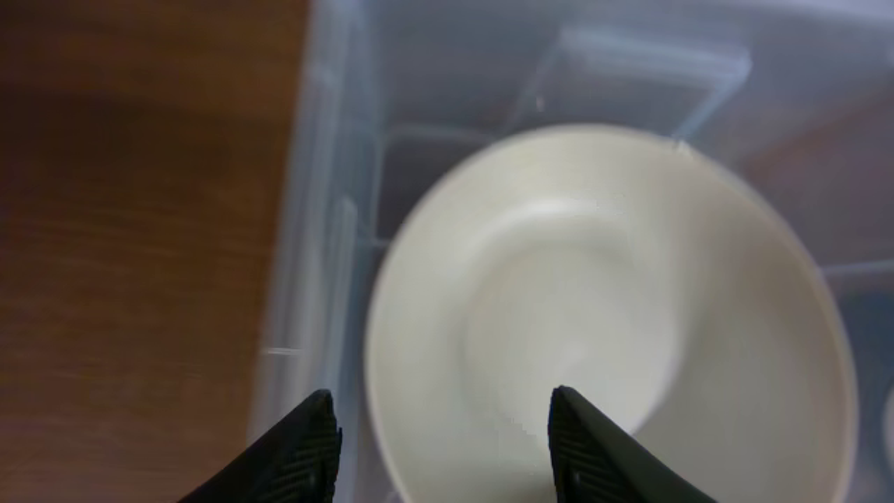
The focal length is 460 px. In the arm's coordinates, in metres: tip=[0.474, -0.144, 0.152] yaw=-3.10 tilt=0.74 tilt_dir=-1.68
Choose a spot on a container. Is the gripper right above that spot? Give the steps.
Container: pixel (756, 78)
Spot straight below the gripper: (412, 395)
Offset right in the picture ≈ 0.153 m
Offset up in the picture ≈ 0.144 m
Picture right, in the arm's axes = (cos(yaw), sin(yaw)) = (cos(-3.10), sin(-3.10)) = (-0.999, -0.042)
Picture up, in the arm's axes = (-sin(yaw), cos(yaw)) = (0.042, -0.999)
Move = offset right × picture right + offset up × picture up = 0.153 × (-0.999, -0.042) + 0.144 × (0.042, -0.999) = (-0.147, -0.150) m
Goal = tip + move = (0.474, -0.144) + (-0.147, -0.150) = (0.327, -0.294) m
Distance to move = √((-0.147)² + (-0.150)²) = 0.210 m
Lined up (within 0.02 m)? 0.210 ≥ 0.02, so no
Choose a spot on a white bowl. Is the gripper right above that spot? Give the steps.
White bowl: pixel (597, 271)
Spot straight below the gripper: (412, 395)
Offset right in the picture ≈ 0.101 m
Offset up in the picture ≈ 0.065 m
Picture right, in the arm's axes = (cos(yaw), sin(yaw)) = (cos(-3.10), sin(-3.10)) = (-0.999, -0.042)
Picture up, in the arm's axes = (-sin(yaw), cos(yaw)) = (0.042, -0.999)
Move = offset right × picture right + offset up × picture up = 0.101 × (-0.999, -0.042) + 0.065 × (0.042, -0.999) = (-0.098, -0.069) m
Goal = tip + move = (0.474, -0.144) + (-0.098, -0.069) = (0.376, -0.213) m
Distance to move = √((-0.098)² + (-0.069)²) = 0.120 m
Lined up (within 0.02 m)? 0.120 ≥ 0.02, so no
